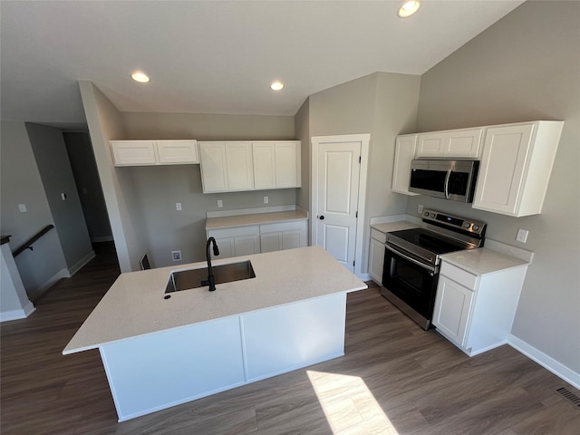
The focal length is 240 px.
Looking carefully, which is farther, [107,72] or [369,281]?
[369,281]

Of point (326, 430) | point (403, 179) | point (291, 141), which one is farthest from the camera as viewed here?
point (291, 141)

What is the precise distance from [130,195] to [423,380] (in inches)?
159

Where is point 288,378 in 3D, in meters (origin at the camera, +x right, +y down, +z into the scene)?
(-0.01, 1.39, 2.08)

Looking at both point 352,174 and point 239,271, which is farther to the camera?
point 352,174

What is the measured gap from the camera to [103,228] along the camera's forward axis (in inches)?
222

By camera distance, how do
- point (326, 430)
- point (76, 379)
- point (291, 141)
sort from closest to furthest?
point (326, 430)
point (76, 379)
point (291, 141)

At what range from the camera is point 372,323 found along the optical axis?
276 centimetres

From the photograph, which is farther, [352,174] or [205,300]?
[352,174]

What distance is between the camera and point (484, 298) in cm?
215

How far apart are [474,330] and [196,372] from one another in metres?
2.45

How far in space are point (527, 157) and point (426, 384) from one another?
202 centimetres

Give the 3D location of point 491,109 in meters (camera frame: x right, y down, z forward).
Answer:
(2.01, -1.08, 2.39)

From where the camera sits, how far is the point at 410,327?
8.77 feet

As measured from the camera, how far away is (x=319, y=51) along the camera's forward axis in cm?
245

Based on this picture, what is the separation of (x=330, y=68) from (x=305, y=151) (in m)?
1.17

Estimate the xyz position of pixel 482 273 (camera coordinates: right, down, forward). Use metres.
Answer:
(1.63, 0.47, 2.04)

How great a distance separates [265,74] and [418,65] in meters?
1.84

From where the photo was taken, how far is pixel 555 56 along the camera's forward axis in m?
1.92

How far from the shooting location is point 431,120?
9.89ft

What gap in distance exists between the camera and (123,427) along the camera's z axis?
172 cm

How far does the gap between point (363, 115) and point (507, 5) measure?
147cm

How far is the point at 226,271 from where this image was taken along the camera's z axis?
92.5 inches
